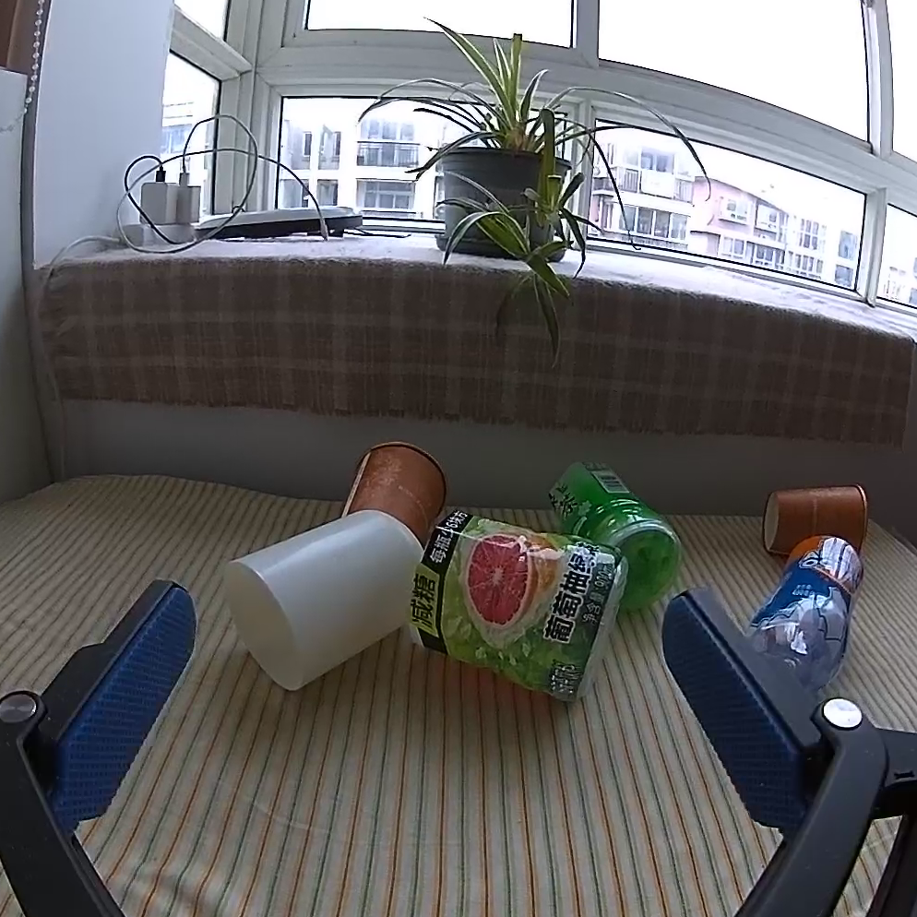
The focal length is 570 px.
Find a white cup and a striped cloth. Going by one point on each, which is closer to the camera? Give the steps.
White cup: pixel (306, 601), depth ≈ 24.9 cm
Striped cloth: pixel (280, 839), depth ≈ 18.4 cm
Comparison: 18.4 < 24.9
Closer to the camera: striped cloth
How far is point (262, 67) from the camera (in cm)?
97.1
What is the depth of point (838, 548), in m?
0.302
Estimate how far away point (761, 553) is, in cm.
41.0
